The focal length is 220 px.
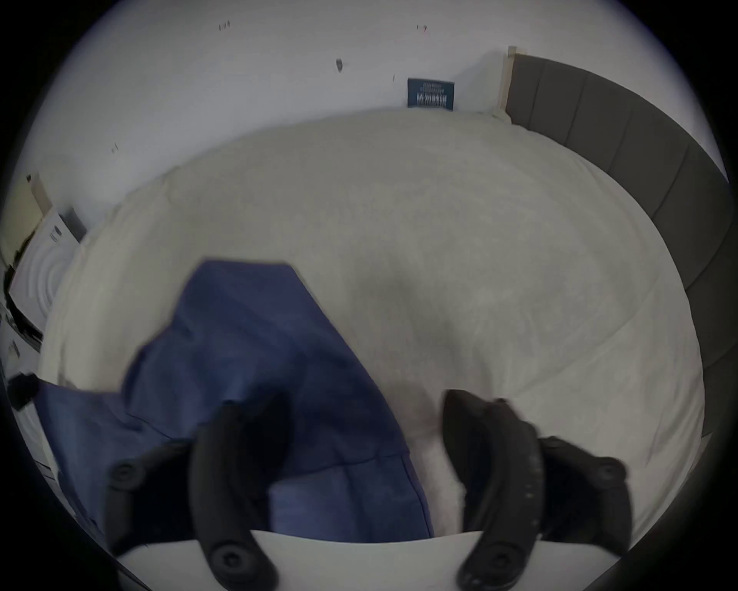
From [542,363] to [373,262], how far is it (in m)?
0.14

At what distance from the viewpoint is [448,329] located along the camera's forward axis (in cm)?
12.9

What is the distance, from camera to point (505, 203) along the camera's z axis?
196 mm

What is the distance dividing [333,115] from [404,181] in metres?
0.62

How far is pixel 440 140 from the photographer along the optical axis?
0.31 meters

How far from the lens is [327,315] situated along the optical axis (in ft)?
0.45

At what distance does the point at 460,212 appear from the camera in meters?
0.19

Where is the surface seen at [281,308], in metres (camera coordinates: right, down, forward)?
(-0.061, 0.008, 0.144)

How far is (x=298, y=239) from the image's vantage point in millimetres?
177

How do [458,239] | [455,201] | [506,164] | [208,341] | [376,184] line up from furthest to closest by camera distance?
[506,164]
[376,184]
[455,201]
[458,239]
[208,341]

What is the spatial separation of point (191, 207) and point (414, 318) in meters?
0.35

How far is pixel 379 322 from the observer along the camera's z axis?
0.13 m

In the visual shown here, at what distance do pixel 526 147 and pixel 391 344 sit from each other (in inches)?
20.08

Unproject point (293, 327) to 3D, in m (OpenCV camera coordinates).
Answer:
(-0.050, 0.021, 0.137)

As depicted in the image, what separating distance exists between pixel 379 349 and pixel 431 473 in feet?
0.25

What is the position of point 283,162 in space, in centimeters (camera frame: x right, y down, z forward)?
(-13.6, -21.1, 28.5)

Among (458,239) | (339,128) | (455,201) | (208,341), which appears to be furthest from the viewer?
(339,128)

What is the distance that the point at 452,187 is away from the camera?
8.32 inches

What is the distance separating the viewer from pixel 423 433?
99mm

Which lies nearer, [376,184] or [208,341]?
[208,341]

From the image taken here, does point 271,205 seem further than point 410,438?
Yes

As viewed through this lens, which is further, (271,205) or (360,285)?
(271,205)

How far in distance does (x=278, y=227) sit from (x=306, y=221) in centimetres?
2.8
